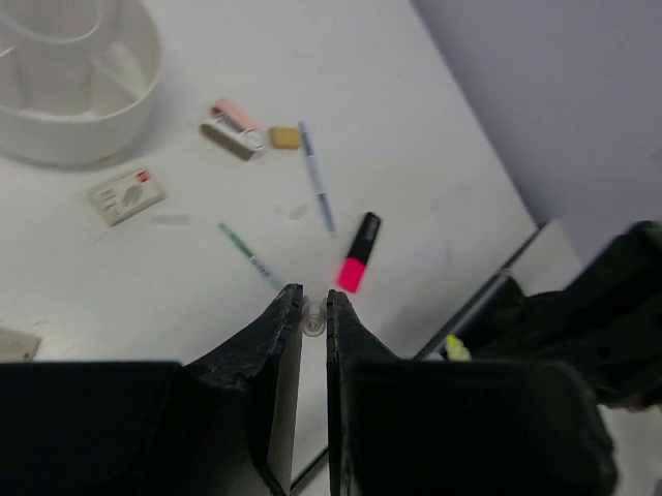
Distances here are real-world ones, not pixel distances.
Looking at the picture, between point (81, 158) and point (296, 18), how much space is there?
344 mm

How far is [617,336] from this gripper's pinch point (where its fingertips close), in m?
0.162

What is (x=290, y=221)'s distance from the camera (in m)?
0.447

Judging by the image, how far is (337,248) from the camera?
0.472m

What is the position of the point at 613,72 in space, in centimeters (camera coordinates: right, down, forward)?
(39.9, -25.3, 56.7)

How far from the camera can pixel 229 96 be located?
44.6 centimetres

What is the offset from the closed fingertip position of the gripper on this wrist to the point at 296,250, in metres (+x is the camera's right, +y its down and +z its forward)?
(-0.032, -0.018, 0.293)

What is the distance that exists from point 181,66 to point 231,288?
0.790ft

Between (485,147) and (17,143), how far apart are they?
63.1cm

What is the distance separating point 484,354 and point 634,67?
0.540 m

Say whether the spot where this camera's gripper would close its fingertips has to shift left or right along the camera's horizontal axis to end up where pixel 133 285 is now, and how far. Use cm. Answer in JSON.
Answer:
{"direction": "left", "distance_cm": 16.5}

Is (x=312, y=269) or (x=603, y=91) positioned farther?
(x=603, y=91)

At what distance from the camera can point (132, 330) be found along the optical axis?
341mm

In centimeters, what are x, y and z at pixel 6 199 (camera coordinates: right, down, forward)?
(-25.6, -4.1, 31.7)

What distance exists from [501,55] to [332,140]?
14.24 inches

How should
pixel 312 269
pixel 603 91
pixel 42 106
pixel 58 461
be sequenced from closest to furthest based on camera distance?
pixel 58 461 < pixel 42 106 < pixel 312 269 < pixel 603 91

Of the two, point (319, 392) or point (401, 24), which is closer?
point (319, 392)

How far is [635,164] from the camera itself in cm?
59.9

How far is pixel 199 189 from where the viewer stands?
402 mm

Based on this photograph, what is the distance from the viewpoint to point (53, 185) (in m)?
0.336

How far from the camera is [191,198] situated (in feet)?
1.299

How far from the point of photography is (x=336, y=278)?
18.14 inches

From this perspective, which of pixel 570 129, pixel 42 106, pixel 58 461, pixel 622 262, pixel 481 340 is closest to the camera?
pixel 58 461

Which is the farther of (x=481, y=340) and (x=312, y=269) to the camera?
(x=481, y=340)

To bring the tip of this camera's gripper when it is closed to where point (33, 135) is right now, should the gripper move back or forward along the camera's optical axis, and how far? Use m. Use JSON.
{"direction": "forward", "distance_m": 0.130}

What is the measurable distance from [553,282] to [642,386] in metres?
0.503

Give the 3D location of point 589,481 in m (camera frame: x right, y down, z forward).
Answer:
(0.018, 0.016, 0.028)
